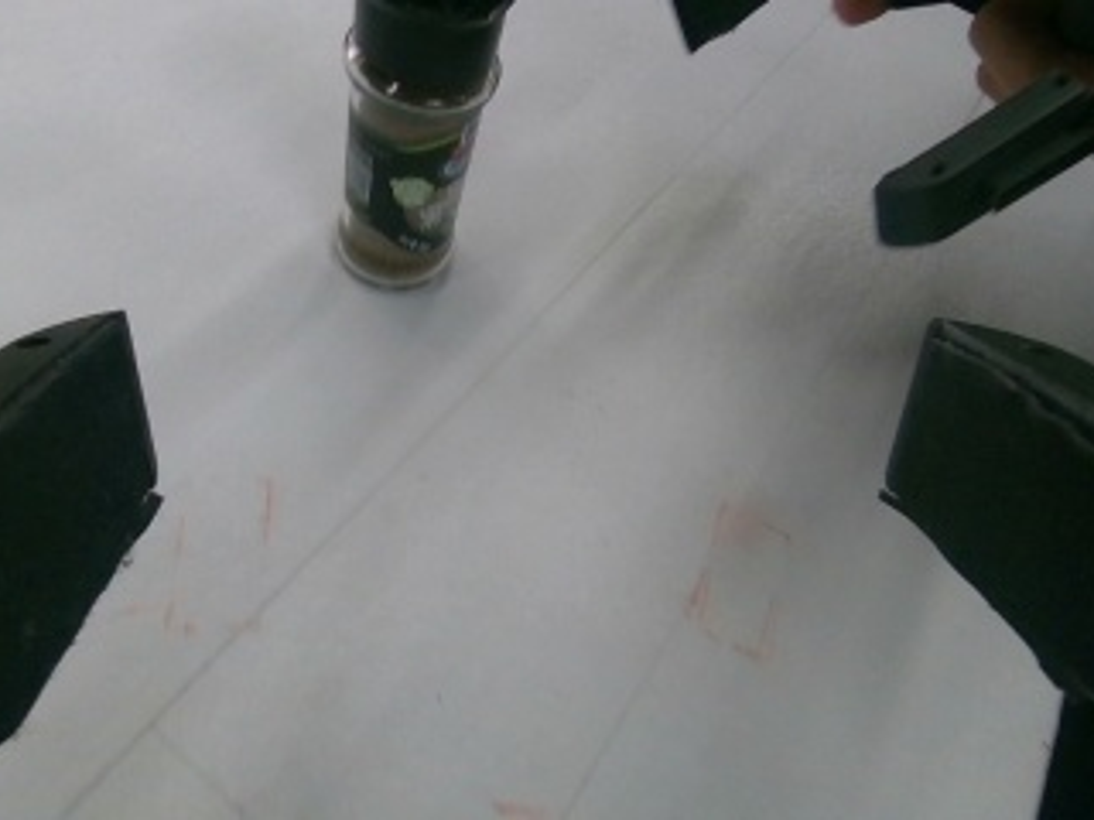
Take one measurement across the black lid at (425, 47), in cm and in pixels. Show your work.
Actual size ≈ 3.3 cm
Edge pixels: (360, 47), (494, 47)
Size in the image = 494 - 360 = 134 px
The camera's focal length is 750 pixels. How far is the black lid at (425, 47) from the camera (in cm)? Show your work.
Distance = focal length * actual size / size in the image = 750 * 3.3 / 134 = 18.5 cm
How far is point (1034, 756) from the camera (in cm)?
21.6
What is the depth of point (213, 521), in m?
0.20
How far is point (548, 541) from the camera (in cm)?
21.9
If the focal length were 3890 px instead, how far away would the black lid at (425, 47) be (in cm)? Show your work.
Distance = focal length * actual size / size in the image = 3890 * 3.3 / 134 = 95.8 cm
